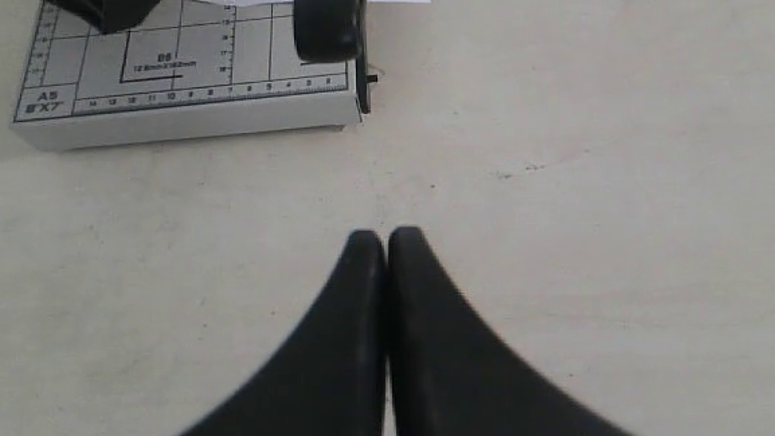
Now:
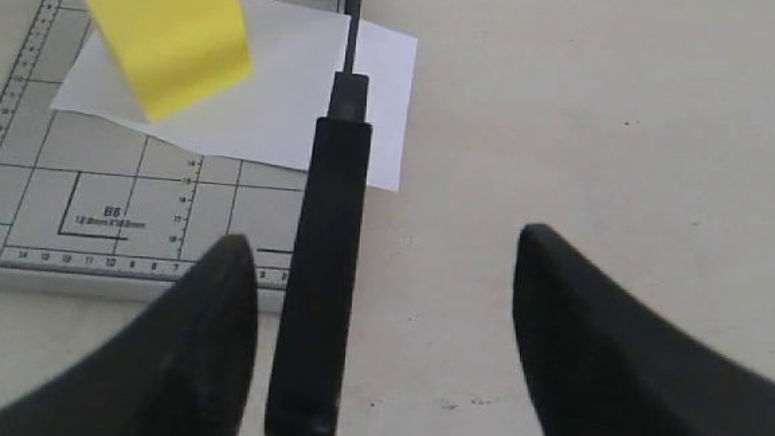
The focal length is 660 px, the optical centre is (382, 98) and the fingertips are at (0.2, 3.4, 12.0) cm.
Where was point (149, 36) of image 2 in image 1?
out of view
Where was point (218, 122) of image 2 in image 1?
out of view
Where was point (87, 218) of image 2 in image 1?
[144, 65]
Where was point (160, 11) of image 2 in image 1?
out of view
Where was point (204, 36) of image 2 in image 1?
out of view
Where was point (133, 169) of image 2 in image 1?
[176, 22]
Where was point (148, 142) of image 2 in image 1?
out of view
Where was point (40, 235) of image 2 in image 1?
[105, 86]
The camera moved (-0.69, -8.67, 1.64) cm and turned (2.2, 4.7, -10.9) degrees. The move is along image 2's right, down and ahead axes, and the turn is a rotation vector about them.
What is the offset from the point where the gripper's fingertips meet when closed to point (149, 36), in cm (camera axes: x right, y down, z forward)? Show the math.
Same point in image 1: out of view, so can't triangulate
Depth by eye ≈ 30.7 cm
Right of the camera = (x − centre x) × depth / focal length = (149 − 382) × 30.7 / 660 = -10.8 cm
Down from the camera = (y − centre y) × depth / focal length = (36 − 98) × 30.7 / 660 = -2.9 cm
Offset = (right, down, depth) − fingertips = (-10.8, -2.9, 30.7) − (0.2, 3.4, 12.0) = (-11.0, -6.3, 18.7) cm
If I closed now, would that point be between the fingertips? no
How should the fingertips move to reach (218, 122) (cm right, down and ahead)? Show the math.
Same point in image 1: out of view, so can't triangulate
Depth by eye ≈ 35.0 cm
Right of the camera = (x − centre x) × depth / focal length = (218 − 382) × 35.0 / 660 = -8.7 cm
Down from the camera = (y − centre y) × depth / focal length = (122 − 98) × 35.0 / 660 = 1.3 cm
Offset = (right, down, depth) − fingertips = (-8.7, 1.3, 35.0) − (0.2, 3.4, 12.0) = (-8.9, -2.1, 23.0) cm
If I closed now, would that point be between the fingertips? no
